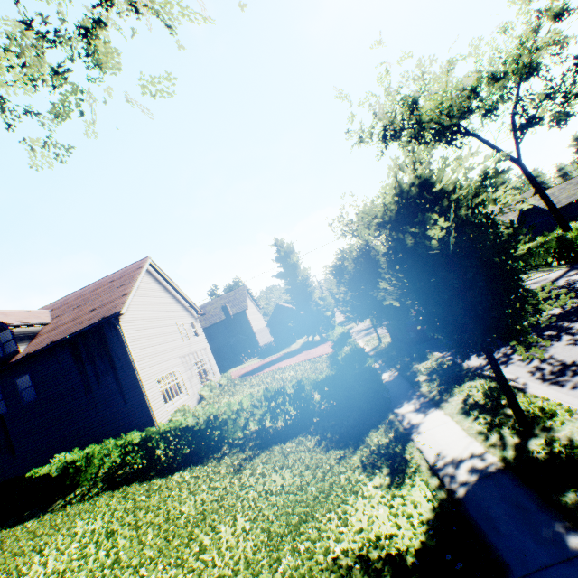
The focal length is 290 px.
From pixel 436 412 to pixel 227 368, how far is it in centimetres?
3578

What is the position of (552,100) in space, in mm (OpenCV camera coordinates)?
(22773, -16289, 25000)

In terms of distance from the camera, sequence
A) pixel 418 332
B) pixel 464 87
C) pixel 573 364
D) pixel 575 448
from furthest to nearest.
pixel 464 87, pixel 418 332, pixel 573 364, pixel 575 448

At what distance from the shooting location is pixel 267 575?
493 centimetres

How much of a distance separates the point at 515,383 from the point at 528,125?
2437 centimetres

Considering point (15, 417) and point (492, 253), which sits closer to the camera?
point (492, 253)

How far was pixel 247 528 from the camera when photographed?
6.27 meters

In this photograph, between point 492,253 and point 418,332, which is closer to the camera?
point 492,253

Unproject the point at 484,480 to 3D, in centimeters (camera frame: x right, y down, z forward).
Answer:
(356, 348, 526)

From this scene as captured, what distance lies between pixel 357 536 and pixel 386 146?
32.0m

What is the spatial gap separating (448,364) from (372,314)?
4076mm

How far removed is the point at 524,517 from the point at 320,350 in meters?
24.4

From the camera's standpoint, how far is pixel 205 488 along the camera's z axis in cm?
852

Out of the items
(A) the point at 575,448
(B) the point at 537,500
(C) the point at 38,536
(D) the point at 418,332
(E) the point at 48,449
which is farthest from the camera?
(E) the point at 48,449

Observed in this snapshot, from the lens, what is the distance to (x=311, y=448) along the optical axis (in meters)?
8.76

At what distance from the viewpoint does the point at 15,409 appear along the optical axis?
16.5 metres

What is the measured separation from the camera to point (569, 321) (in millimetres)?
10523

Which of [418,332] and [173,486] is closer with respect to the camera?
[173,486]

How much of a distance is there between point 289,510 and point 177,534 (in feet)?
9.12

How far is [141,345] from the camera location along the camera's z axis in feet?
56.1

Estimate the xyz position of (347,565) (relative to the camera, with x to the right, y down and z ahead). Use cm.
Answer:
(93, 444, 463)

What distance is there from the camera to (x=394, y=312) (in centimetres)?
1313

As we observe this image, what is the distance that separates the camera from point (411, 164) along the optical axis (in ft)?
19.8
